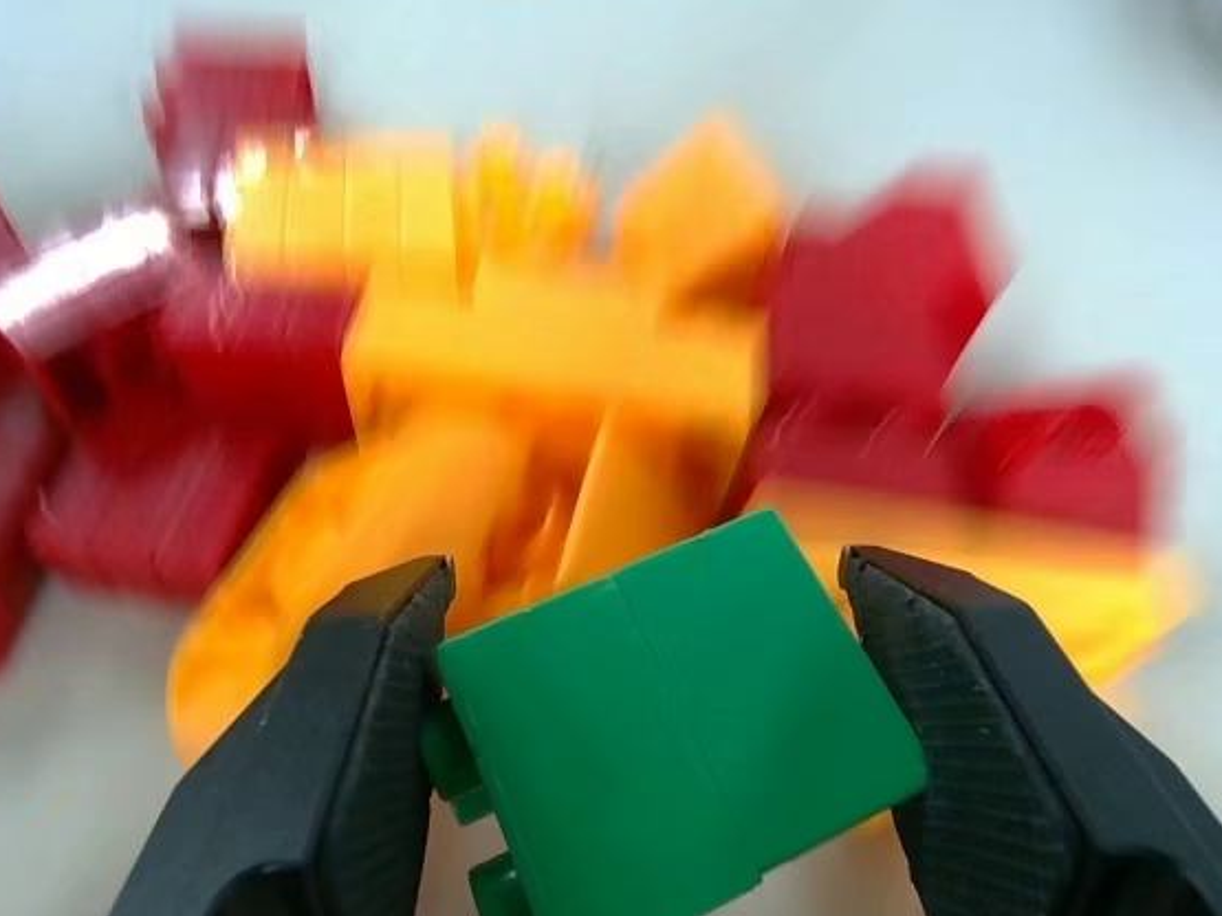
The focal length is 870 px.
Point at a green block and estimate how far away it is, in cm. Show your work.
Location: (666, 734)
Edge pixels: (499, 816), (855, 638)
Size in pixels = sqrt((855 - 499)^2 + (816 - 638)^2) = 398 px
Real size ≈ 3.7 cm
Distance = focal length * real size / size in pixels = 870 * 3.7 / 398 = 8.1 cm
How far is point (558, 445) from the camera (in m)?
0.129
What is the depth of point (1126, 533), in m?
0.127
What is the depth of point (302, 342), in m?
0.126
